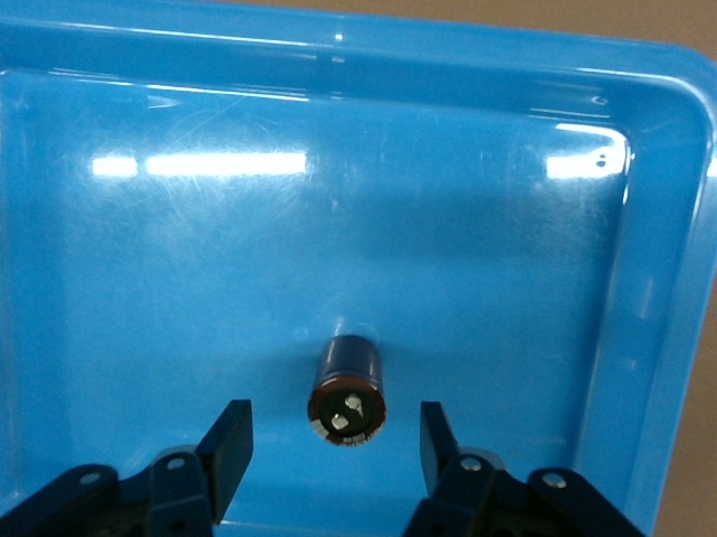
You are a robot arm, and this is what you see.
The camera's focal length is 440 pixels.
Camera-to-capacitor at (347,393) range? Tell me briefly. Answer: 160 millimetres.
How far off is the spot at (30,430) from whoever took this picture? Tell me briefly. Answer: I'd estimate 217 millimetres.
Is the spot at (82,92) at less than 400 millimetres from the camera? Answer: Yes.
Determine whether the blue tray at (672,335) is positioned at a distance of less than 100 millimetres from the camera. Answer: No.
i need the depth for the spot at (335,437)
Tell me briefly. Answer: Looks like 163 millimetres.
